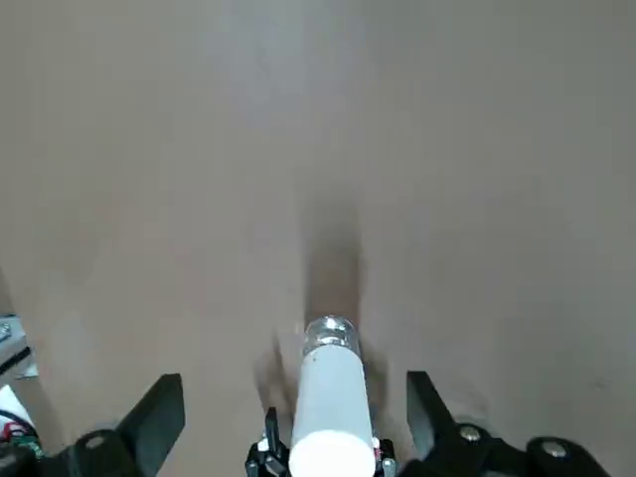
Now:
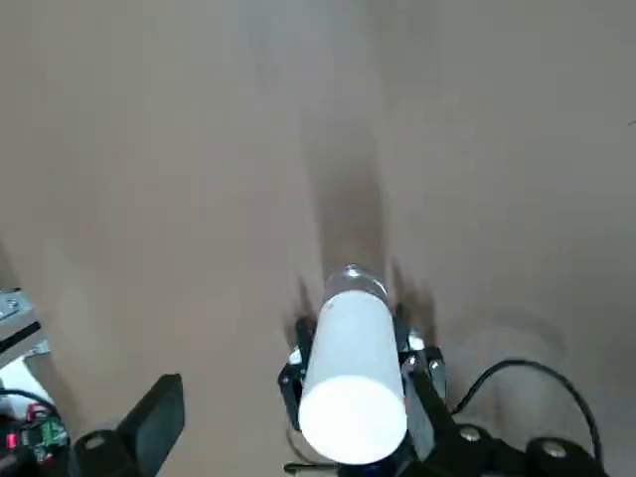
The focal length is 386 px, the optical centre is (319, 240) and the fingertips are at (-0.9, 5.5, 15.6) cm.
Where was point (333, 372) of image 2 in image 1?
[319, 426]
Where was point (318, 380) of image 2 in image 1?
[305, 432]
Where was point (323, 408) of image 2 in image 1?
[311, 461]
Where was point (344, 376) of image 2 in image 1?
[328, 430]
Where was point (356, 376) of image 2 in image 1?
[338, 431]
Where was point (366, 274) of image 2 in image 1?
[345, 328]
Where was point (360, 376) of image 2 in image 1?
[342, 431]
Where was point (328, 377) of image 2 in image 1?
[314, 430]
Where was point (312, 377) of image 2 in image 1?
[300, 429]
